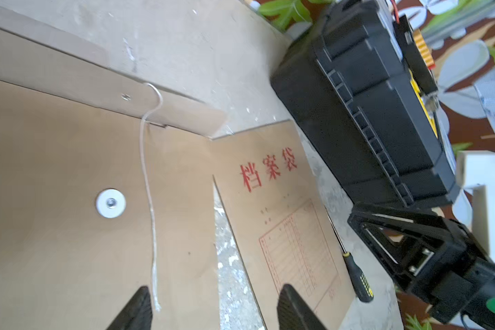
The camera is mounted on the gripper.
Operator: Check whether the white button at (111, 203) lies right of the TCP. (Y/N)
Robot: N
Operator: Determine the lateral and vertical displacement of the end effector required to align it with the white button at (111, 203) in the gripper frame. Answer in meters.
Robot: left 0.098 m / down 0.034 m
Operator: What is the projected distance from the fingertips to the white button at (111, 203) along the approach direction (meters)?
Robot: 0.112 m
